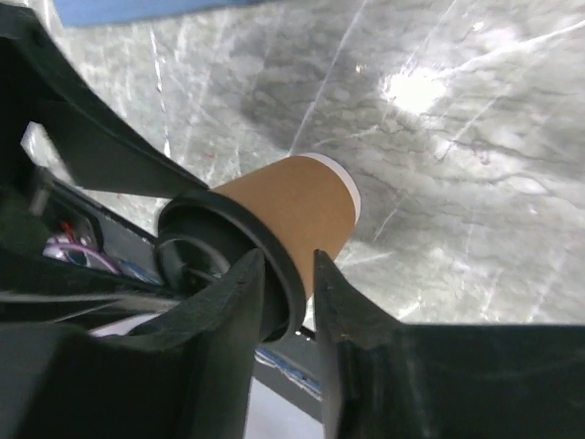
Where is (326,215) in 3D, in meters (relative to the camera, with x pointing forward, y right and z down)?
(0.203, 0.018, -0.002)

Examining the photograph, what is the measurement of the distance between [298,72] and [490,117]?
105 mm

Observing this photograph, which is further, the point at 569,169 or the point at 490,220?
the point at 490,220

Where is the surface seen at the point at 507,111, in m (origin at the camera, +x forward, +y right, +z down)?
(0.170, 0.096, -0.048)

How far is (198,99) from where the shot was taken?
27.9 cm

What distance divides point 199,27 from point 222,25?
2.1 cm

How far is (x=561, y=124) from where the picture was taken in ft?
0.53

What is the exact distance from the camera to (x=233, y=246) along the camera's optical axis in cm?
16.7

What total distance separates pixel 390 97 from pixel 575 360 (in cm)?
18.4

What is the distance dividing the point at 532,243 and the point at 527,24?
10.3cm

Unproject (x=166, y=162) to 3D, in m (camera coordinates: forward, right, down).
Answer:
(0.206, -0.066, -0.030)

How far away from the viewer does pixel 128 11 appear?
0.27 meters

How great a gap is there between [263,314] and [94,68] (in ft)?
0.93

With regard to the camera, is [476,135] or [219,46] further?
[219,46]

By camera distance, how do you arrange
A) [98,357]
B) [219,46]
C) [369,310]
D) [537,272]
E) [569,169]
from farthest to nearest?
[219,46] > [537,272] > [569,169] > [369,310] > [98,357]

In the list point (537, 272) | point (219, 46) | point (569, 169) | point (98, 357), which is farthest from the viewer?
point (219, 46)

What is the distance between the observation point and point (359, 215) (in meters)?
0.24

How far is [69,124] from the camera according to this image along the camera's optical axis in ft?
0.59

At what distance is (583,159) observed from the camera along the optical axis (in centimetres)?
16.2

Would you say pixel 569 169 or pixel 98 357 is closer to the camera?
pixel 98 357

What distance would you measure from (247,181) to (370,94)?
0.08 metres

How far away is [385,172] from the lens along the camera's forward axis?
220 mm

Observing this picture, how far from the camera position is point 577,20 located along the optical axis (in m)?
0.14
